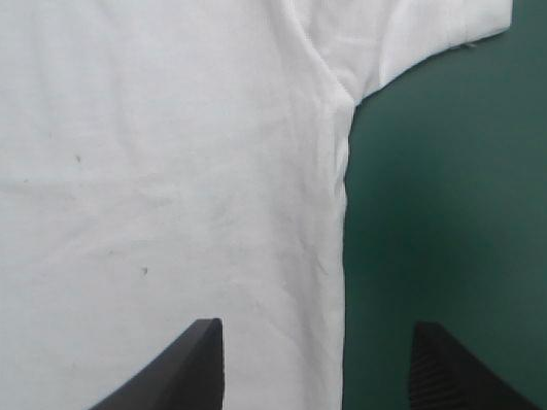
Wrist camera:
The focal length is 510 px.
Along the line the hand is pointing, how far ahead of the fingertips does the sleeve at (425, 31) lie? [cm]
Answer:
Roughly 9.3 cm ahead of the tips.
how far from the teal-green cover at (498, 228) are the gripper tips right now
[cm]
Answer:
It's 10.2 cm.
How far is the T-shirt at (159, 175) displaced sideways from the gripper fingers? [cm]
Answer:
From here, 6.3 cm left.
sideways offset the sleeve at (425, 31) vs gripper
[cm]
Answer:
Looks like 3.9 cm right.
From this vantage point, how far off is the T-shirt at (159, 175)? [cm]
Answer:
It's roughly 20.6 cm from the lens.
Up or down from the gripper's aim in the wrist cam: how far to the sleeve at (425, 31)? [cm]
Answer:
Target offset 7.3 cm up.
